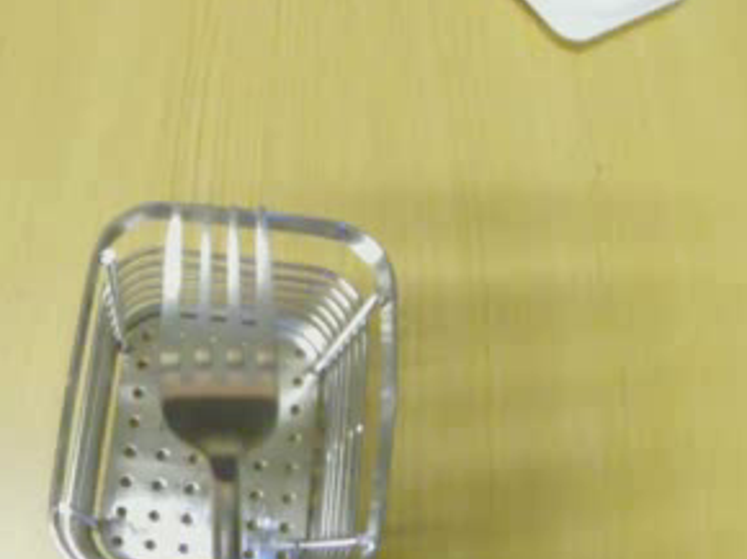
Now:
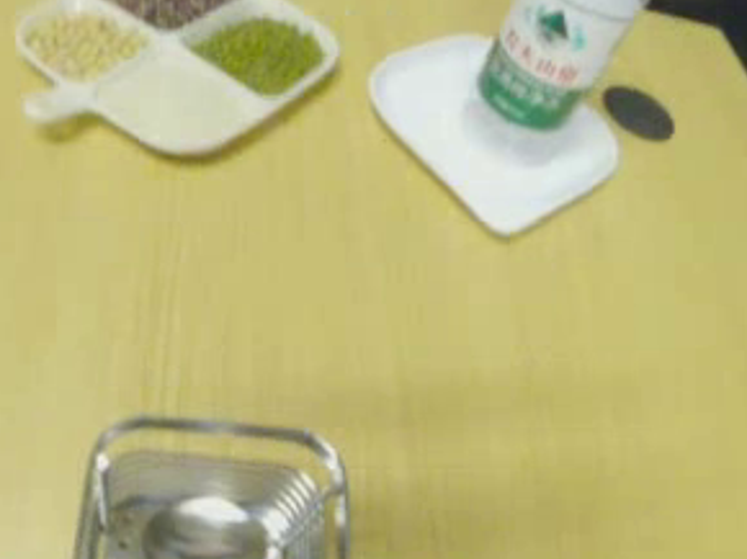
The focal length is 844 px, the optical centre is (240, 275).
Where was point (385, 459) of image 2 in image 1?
[437, 266]
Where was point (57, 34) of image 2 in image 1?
out of view
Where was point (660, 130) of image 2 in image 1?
out of view
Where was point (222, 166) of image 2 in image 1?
out of view
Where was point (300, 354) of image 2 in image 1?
[345, 152]
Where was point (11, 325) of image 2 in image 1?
[28, 119]
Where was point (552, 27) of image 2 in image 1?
out of view
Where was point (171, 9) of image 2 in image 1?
out of view
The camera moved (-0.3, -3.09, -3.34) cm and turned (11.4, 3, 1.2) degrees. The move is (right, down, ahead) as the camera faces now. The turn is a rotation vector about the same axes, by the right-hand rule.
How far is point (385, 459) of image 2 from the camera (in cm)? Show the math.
Match in image 1: (437, 266)
Lens distortion: too large to triangulate
Depth by eye ≈ 35.3 cm
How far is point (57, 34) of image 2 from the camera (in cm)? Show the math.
Match in image 1: out of view, so can't triangulate
Depth by eye ≈ 49.1 cm
